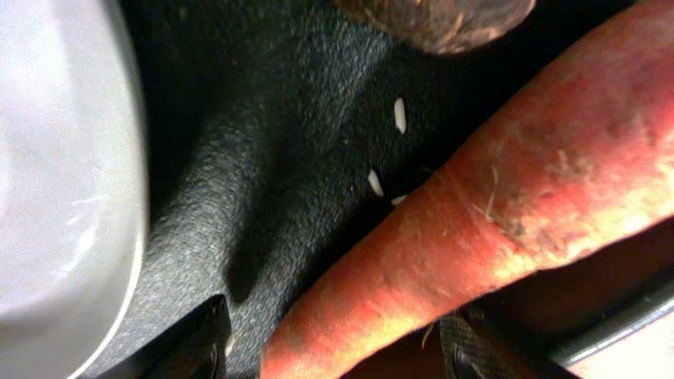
- Identify whether the orange carrot seen at (506, 211) is left or right of the gripper in the image.
- Right.
- What depth does the camera see the orange carrot seen at (506, 211) at in cm?
- 5.5 centimetres.
- How much up-down offset separates the orange carrot seen at (506, 211) from the TCP's approach line in the tool frame in cm?
- 4.5 centimetres up.
